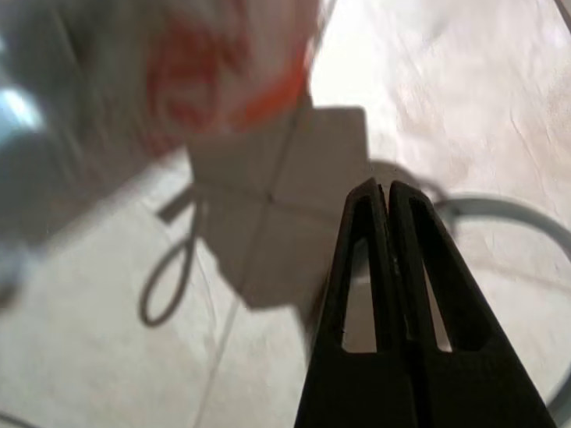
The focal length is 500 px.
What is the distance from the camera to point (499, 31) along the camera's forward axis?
0.331m

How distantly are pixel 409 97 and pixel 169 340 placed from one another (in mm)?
256

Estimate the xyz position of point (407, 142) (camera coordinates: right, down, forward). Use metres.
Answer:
(0.087, -0.051, 0.355)

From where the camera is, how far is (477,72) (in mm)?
339

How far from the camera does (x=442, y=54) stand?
0.336 meters

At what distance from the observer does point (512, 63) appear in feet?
1.106

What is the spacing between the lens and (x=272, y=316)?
39.7 cm

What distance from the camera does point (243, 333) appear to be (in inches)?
15.83

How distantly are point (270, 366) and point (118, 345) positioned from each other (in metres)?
0.117

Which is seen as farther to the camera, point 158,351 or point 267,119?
point 158,351

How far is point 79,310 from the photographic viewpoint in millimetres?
395

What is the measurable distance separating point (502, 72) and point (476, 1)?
0.169 feet

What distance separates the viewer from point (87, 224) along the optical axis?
0.375 meters

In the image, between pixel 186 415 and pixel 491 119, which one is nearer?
pixel 491 119

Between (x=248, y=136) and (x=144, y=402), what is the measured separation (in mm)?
232

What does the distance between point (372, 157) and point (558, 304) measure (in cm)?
20.5

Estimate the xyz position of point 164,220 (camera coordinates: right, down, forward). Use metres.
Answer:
(-0.085, 0.005, 0.373)

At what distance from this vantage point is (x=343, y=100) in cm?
34.6

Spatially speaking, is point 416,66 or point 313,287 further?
point 313,287

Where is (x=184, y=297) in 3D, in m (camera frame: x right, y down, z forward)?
(-0.075, 0.063, 0.392)

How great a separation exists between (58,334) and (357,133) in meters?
0.268
